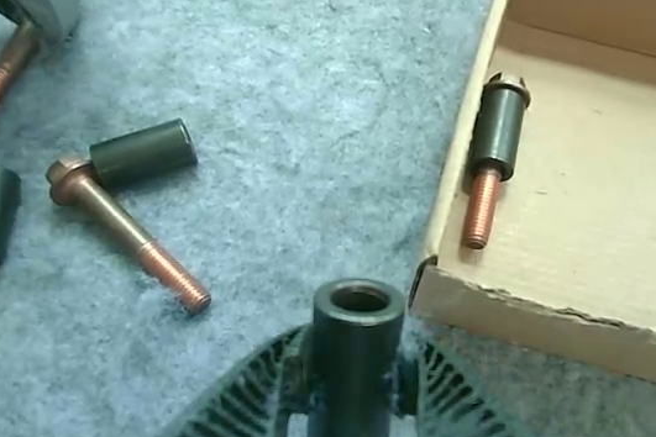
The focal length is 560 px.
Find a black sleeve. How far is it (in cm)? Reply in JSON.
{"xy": [358, 398], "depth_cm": 11.6}
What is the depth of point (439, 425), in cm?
9.6
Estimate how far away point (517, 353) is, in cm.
19.7
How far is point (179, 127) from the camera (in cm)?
20.9
